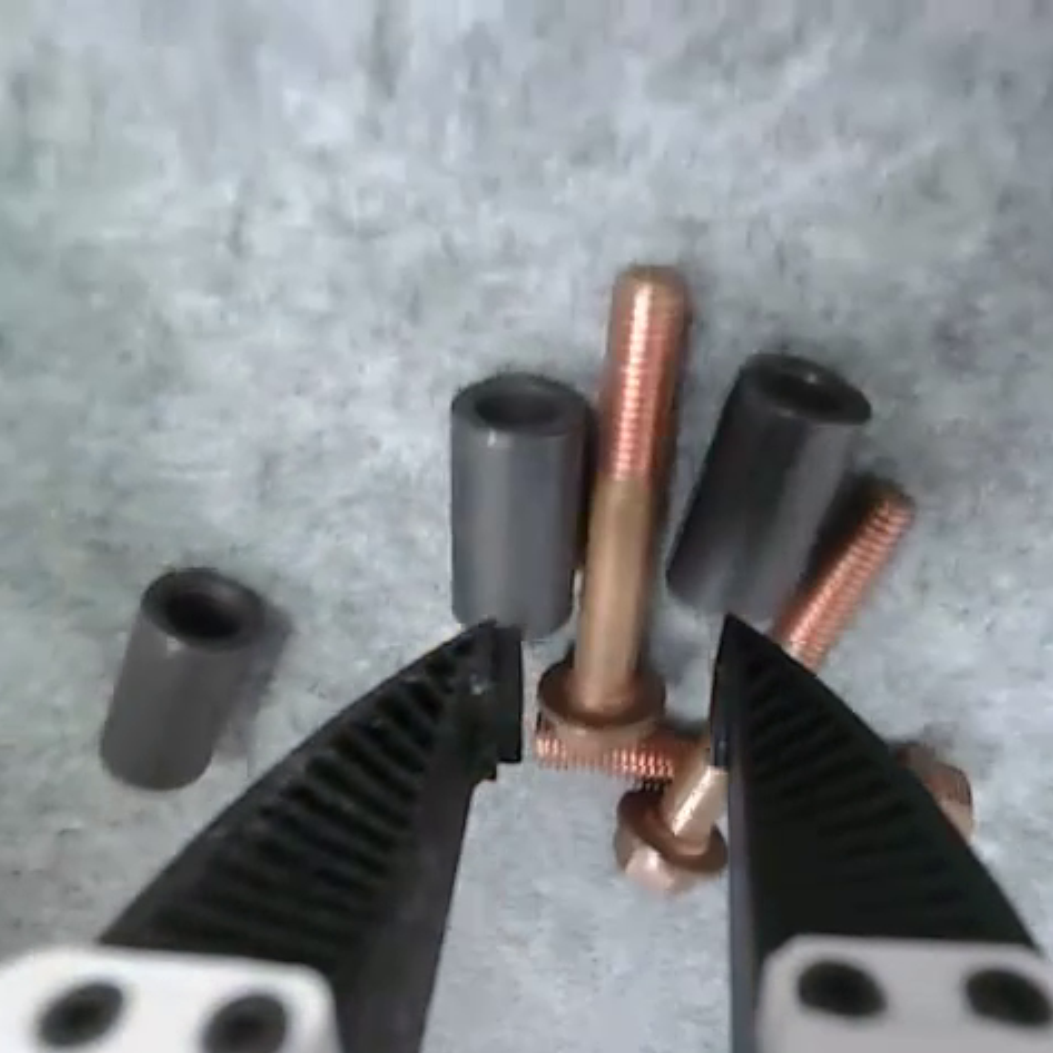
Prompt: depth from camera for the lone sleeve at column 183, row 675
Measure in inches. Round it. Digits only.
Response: 6

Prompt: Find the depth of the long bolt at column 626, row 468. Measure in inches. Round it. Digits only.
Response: 5

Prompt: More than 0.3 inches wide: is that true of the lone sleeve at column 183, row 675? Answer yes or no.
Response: yes

